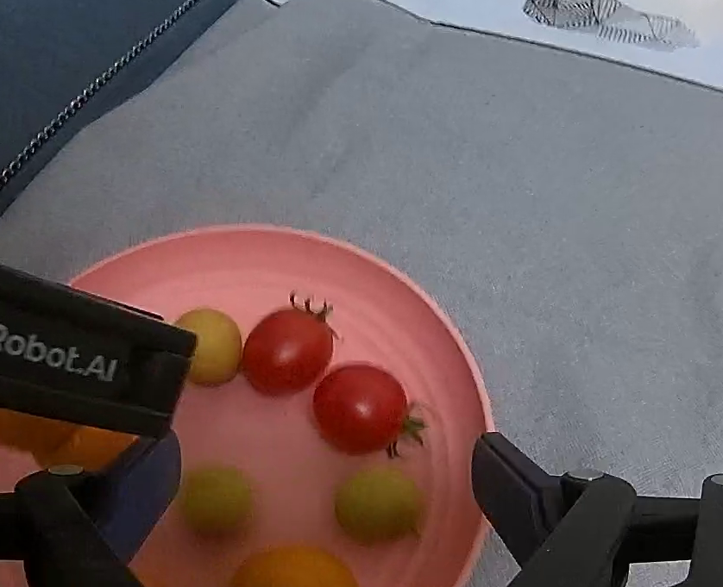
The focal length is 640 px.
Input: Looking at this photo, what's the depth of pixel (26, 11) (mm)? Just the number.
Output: 290
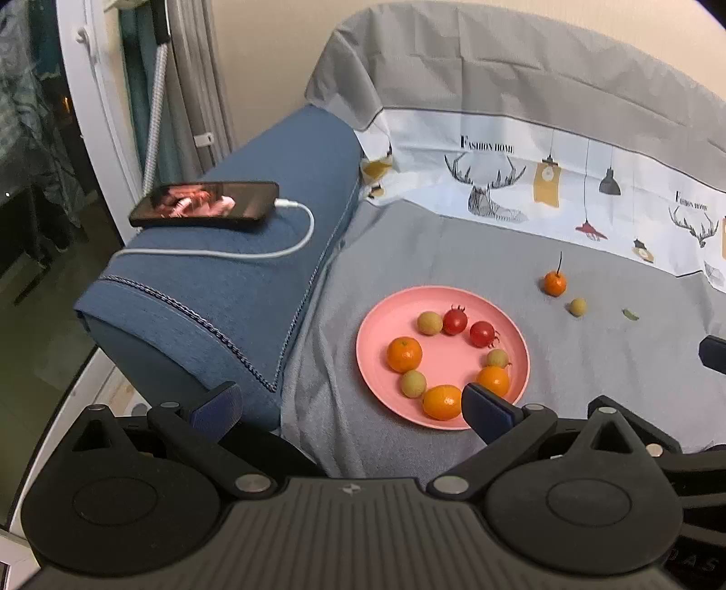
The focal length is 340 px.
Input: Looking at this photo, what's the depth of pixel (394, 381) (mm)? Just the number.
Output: 357
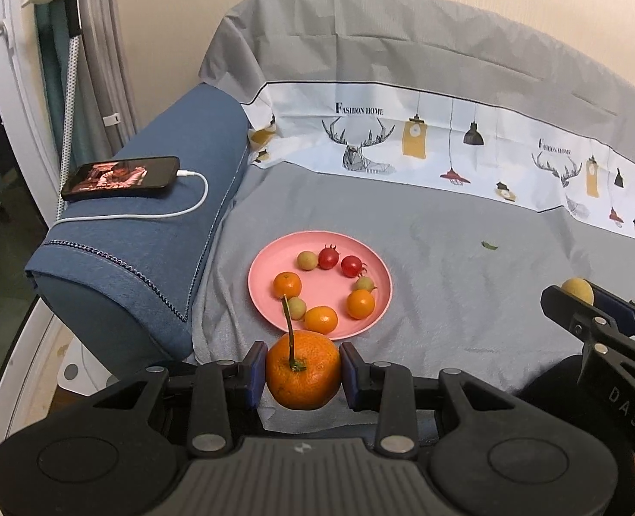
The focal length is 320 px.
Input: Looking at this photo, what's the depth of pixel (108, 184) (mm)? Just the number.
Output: 337
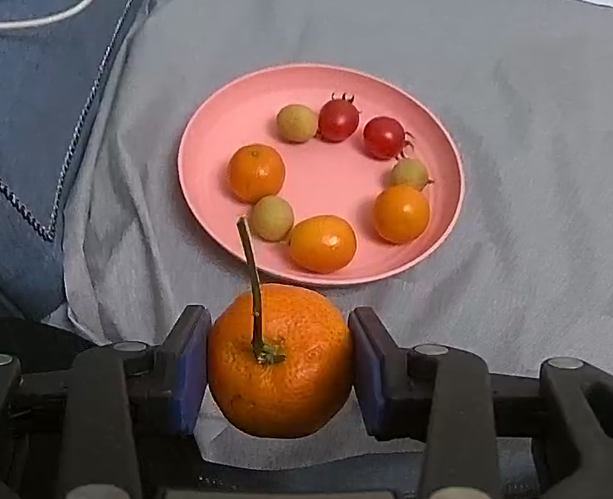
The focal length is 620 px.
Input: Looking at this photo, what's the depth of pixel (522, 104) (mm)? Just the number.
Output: 520
